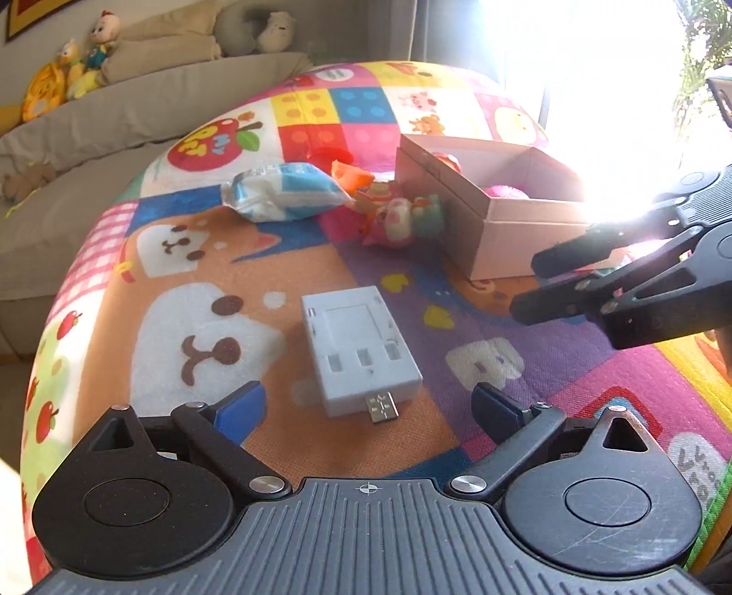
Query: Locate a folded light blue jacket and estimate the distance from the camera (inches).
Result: Folded light blue jacket not found
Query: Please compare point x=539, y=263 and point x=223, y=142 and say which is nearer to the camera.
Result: Point x=539, y=263
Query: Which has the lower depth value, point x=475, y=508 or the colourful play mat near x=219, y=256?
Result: Point x=475, y=508
